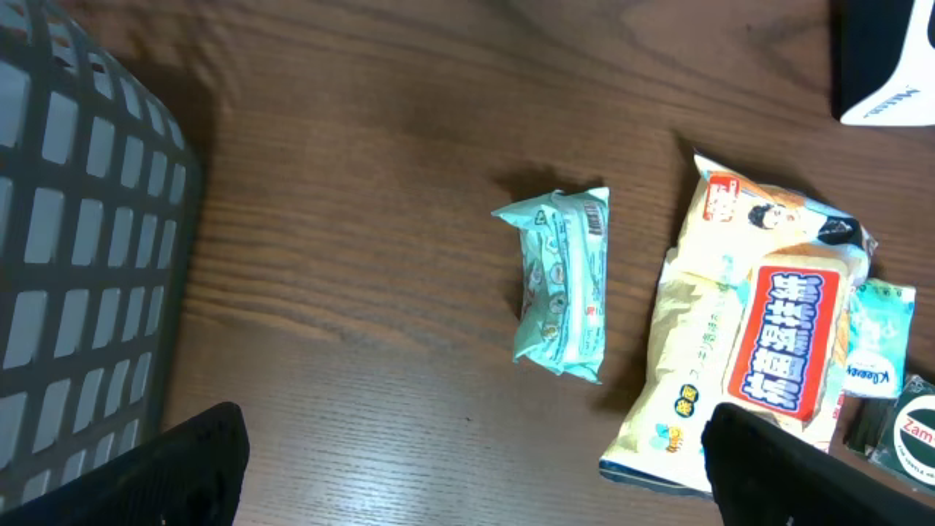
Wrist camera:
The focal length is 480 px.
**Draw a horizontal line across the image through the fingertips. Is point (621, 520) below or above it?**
below

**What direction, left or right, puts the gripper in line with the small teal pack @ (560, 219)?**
right

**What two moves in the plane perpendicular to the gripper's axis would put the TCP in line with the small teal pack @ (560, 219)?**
right by 5.3 cm, then down by 2.8 cm

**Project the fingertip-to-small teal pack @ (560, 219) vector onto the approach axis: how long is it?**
19.3 cm

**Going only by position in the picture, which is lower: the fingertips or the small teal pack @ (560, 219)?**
the fingertips

